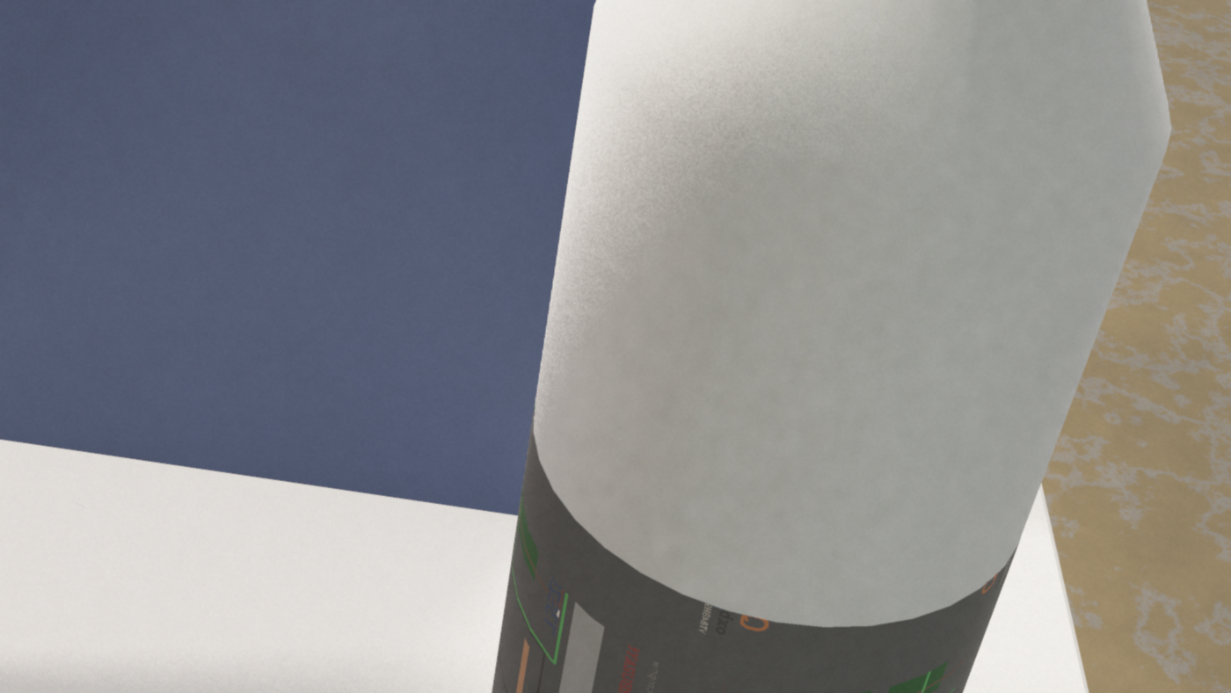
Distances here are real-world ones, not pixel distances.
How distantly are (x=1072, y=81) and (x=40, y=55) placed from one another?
11.33 inches

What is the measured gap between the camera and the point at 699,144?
24.6 cm

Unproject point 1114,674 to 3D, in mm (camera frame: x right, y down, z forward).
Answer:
(466, 307, 1701)

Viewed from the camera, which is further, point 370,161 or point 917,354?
point 370,161

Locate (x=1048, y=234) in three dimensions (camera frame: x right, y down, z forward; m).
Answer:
(0.059, -0.015, 0.247)

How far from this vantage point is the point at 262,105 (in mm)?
450

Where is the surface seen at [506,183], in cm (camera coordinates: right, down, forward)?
(-2.8, -4.1, 45.9)

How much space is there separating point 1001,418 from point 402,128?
0.22m

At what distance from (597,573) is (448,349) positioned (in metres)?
0.20

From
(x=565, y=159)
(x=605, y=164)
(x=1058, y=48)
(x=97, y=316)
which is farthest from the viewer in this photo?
(x=97, y=316)

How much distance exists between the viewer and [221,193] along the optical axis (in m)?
0.47

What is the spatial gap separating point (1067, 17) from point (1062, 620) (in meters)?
0.32

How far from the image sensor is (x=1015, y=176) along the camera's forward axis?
241 mm

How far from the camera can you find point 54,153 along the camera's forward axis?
46.2 centimetres

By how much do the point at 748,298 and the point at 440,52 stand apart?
0.20 meters

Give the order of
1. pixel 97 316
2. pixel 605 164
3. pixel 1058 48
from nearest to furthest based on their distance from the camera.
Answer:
pixel 1058 48
pixel 605 164
pixel 97 316

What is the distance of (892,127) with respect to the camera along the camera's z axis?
0.781ft

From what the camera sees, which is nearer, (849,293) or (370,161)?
(849,293)

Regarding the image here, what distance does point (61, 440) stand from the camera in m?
0.52

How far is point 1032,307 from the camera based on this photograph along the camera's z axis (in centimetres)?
25.6

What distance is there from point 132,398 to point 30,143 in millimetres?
82

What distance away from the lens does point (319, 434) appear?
1.680ft

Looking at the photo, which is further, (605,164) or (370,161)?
(370,161)
